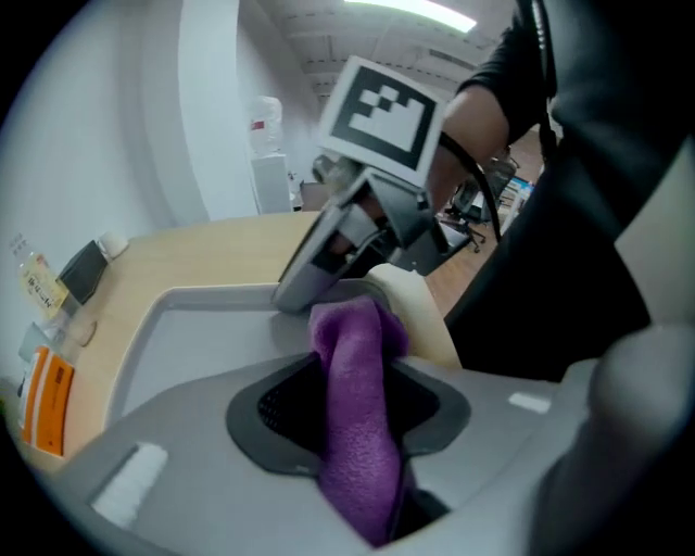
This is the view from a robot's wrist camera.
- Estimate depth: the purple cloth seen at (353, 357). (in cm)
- roughly 8.6 cm
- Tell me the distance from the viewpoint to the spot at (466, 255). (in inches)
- roughly 66.0 in
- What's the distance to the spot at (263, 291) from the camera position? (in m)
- roughly 0.145 m
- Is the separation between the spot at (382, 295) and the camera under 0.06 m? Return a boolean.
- false
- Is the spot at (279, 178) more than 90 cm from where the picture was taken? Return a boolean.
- true
